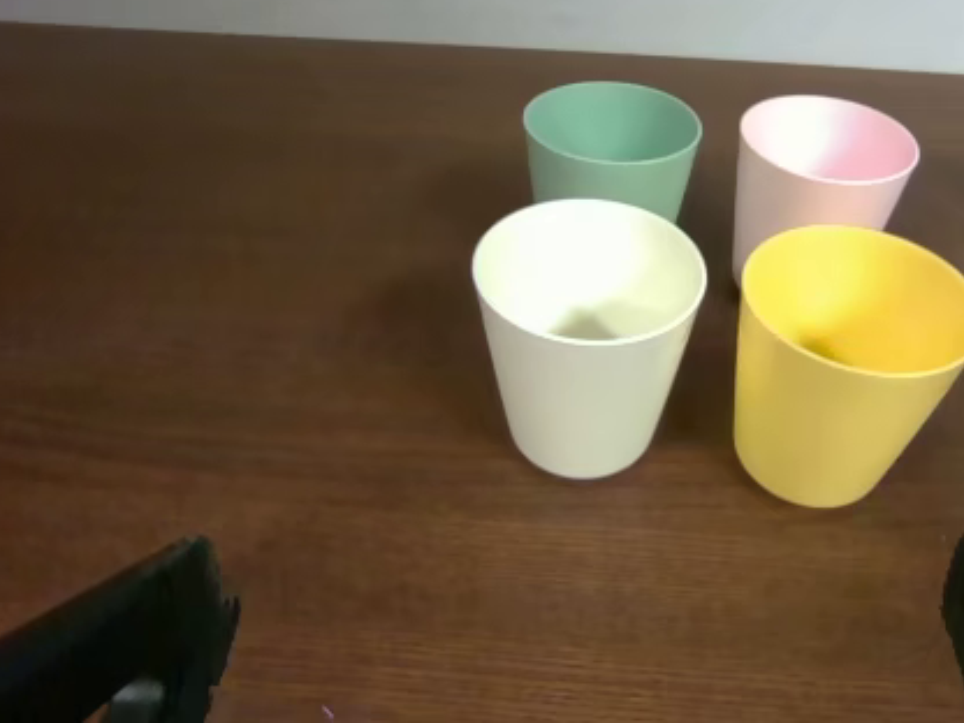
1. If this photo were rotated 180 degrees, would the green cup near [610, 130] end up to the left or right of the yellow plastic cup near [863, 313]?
Right.
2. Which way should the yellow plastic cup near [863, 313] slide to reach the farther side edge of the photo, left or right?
Left.
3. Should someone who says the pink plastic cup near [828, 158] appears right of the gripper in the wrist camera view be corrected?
No.
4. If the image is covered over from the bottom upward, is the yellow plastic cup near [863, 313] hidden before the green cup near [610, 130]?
Yes.
